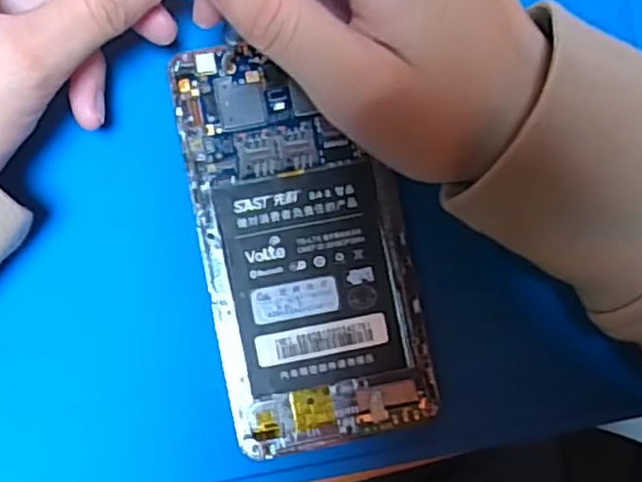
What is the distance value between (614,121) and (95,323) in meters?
0.169

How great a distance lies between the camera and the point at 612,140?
0.199 meters

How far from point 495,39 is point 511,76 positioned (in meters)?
0.011

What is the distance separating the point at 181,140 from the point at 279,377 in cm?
8.9

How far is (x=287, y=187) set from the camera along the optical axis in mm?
236

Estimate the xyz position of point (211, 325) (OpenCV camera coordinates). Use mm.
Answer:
(-39, 30, 225)

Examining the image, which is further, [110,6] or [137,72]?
[137,72]

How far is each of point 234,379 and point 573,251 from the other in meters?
0.115

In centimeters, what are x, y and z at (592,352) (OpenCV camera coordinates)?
(9.7, 4.2, 25.4)

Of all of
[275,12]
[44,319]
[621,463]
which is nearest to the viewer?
[275,12]

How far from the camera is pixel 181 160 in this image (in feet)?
0.758

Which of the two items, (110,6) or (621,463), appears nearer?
(110,6)

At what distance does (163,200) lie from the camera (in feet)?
0.752

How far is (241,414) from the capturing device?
0.724 feet

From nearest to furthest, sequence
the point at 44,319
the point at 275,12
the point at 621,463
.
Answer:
1. the point at 275,12
2. the point at 44,319
3. the point at 621,463

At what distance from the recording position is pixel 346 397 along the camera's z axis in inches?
9.00

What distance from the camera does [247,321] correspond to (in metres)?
0.226

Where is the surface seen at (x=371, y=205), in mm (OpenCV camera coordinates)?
(16, -11, 239)

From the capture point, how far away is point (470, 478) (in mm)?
526

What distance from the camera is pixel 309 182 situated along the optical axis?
0.778 ft

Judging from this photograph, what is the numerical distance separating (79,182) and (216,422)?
0.313ft

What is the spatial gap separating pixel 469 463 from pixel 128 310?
389 millimetres

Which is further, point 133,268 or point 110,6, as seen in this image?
point 133,268
